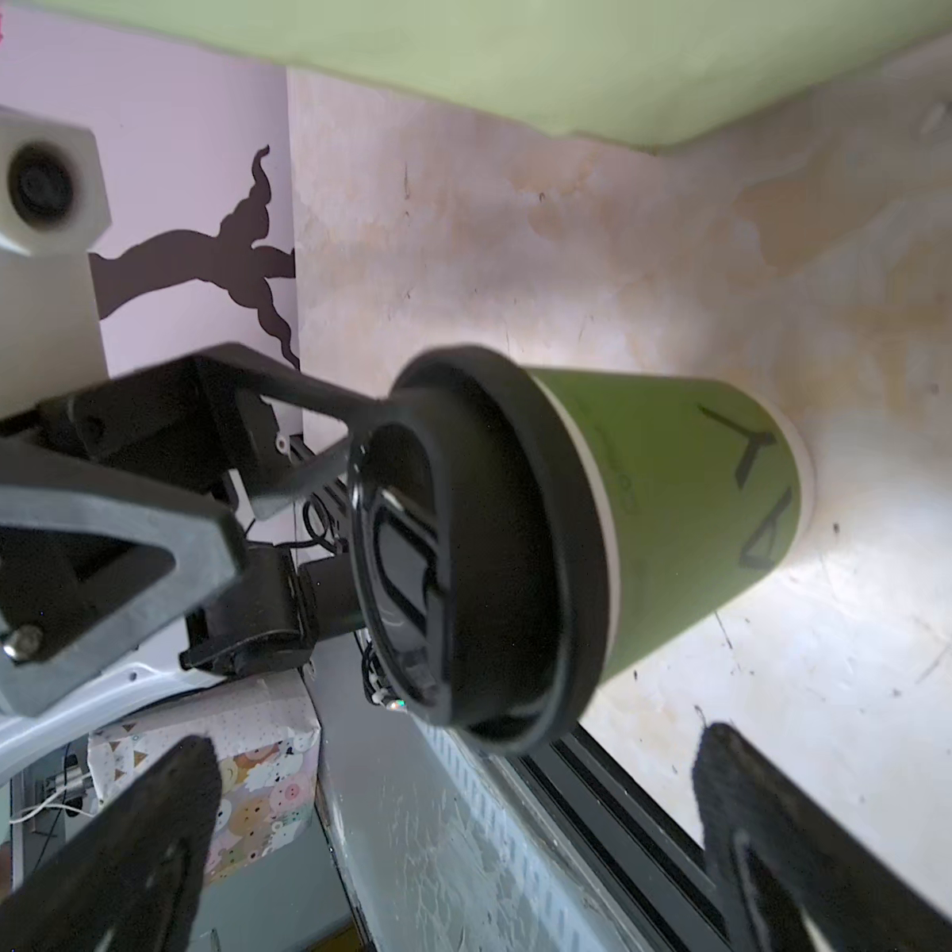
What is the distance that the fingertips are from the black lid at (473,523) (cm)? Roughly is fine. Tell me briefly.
4cm from the fingertips.
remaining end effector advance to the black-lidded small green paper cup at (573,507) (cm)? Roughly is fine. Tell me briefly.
Looks like 2cm.
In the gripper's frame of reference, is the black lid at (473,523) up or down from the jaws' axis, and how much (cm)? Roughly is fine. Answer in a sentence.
Move 3cm up.
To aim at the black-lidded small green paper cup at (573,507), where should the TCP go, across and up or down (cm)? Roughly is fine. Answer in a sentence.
It needs 2cm right and 4cm up.
